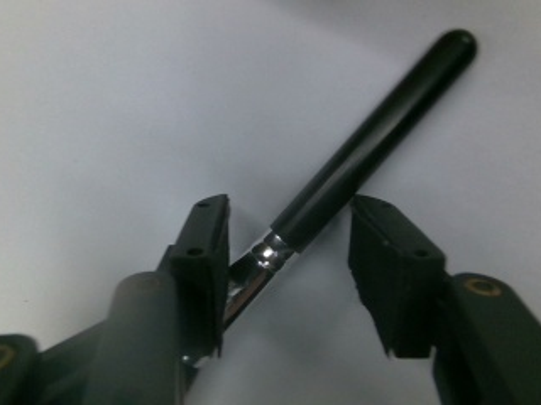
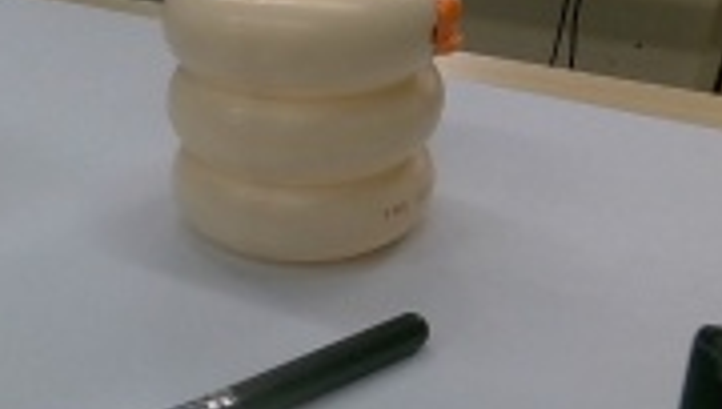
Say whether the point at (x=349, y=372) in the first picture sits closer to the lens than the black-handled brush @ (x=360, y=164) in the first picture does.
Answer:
No
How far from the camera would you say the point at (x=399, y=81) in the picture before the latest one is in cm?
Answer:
10.7
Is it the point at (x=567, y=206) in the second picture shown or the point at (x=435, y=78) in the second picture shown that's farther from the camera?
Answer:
point at (x=567, y=206) in the second picture shown
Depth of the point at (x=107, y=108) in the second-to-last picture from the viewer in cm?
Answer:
12.3
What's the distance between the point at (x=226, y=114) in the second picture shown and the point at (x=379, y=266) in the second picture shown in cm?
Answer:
8.1
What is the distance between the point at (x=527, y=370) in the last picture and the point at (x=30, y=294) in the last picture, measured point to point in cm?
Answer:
17.1
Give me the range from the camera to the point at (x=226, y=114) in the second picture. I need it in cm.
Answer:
30.3
